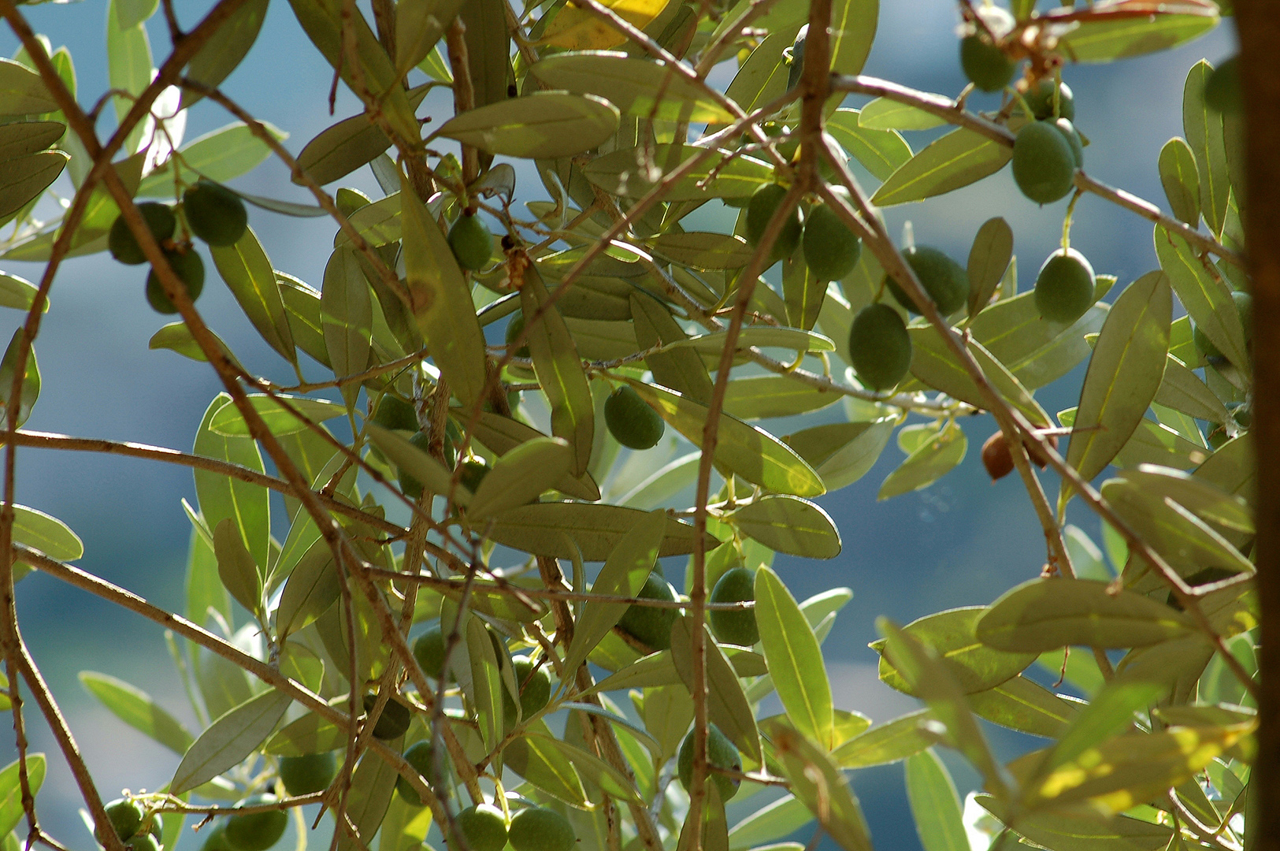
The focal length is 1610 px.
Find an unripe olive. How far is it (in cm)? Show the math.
Pixel: (880, 347)
Opposite edges: (874, 305), (884, 389)
Apparent size = √((884 − 874)² + (389 − 305)²) = 85 px
Actual size ≈ 1.9 cm
Distance from the camera = focal length × actual size ÷ apparent size = 1610 × 1.9 ÷ 85 = 36.0 cm
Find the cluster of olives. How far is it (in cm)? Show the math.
Pixel: (180, 254)
Opposite edges: (129, 265), (239, 196)
Apparent size = √((239 − 129)² + (265 − 196)²) = 130 px
Actual size ≈ 2.9 cm
Distance from the camera = focal length × actual size ÷ apparent size = 1610 × 2.9 ÷ 130 = 35.9 cm
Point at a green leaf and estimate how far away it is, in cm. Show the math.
Pixel: (580, 531)
Opposite edges: (487, 526), (718, 541)
Apparent size = √((718 − 487)² + (541 − 526)²) = 231 px
Actual size ≈ 5.6 cm
Distance from the camera = focal length × actual size ÷ apparent size = 1610 × 5.6 ÷ 231 = 39.0 cm
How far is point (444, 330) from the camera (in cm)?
35.2
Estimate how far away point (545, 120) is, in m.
0.336
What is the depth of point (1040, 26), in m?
0.303
